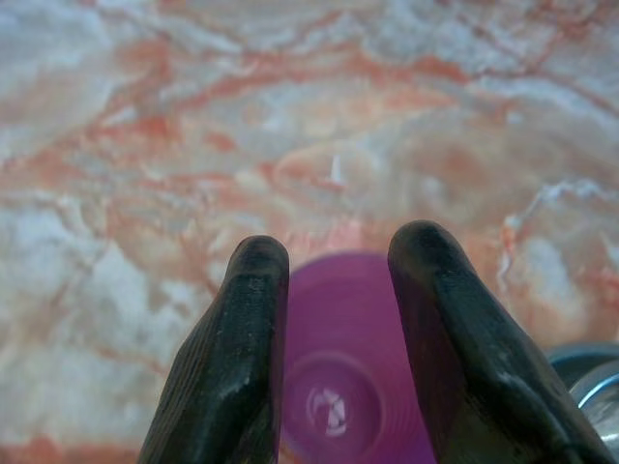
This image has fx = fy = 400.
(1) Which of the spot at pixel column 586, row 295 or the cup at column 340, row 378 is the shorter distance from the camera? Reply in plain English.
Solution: The cup at column 340, row 378, it seems.
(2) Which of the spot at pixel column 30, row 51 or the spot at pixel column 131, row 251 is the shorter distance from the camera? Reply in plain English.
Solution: The spot at pixel column 131, row 251, it seems.
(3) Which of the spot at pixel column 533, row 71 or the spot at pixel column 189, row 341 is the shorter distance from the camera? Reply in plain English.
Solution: The spot at pixel column 189, row 341, it seems.
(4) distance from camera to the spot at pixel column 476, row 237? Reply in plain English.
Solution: Roughly 10.9 inches.
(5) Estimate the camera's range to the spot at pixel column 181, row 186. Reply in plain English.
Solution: Roughly 10.8 inches.
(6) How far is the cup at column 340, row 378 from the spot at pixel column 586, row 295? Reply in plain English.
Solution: About 7.1 inches, straight-line.
